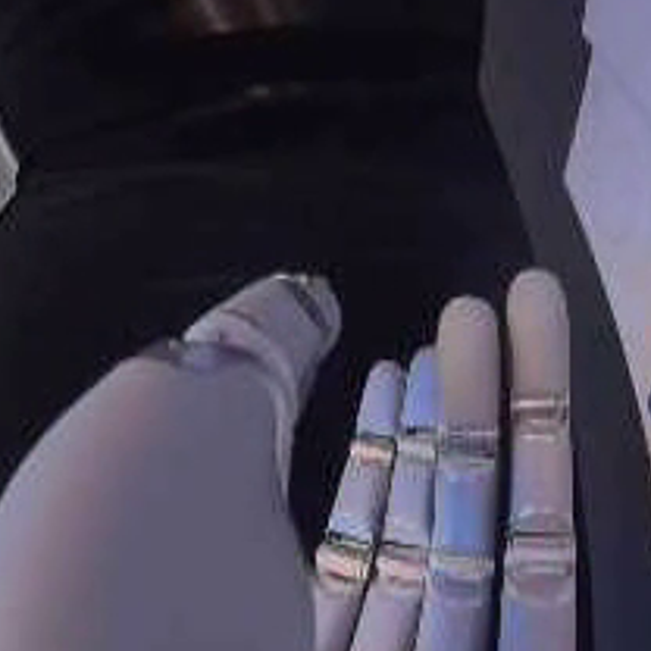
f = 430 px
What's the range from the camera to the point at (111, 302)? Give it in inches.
Around 33.9 in.

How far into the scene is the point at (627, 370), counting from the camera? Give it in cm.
Roughly 27.4 cm.

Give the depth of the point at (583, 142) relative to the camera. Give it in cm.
Looks like 33.8 cm.

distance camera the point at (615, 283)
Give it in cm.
29.2 cm.

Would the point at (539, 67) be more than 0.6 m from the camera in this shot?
no

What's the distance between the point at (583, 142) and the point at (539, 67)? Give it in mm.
They're about 138 mm apart.

